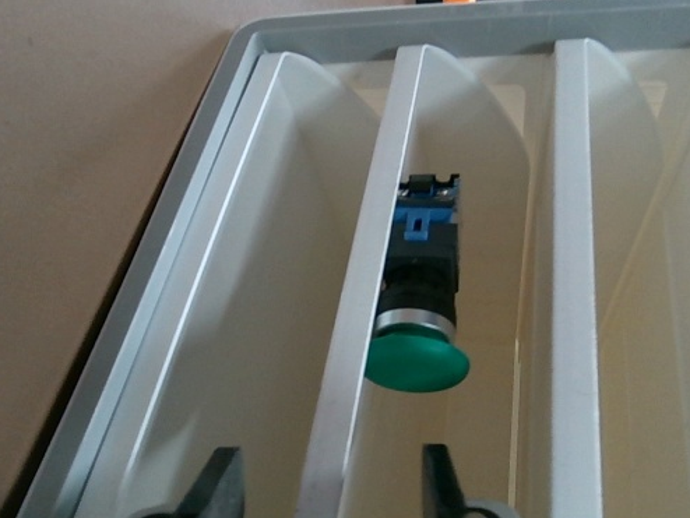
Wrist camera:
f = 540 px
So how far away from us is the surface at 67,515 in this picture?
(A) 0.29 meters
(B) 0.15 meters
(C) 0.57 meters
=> (B) 0.15 meters
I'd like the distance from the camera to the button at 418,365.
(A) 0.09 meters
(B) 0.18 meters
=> (B) 0.18 meters
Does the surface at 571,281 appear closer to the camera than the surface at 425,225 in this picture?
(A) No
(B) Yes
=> (B) Yes
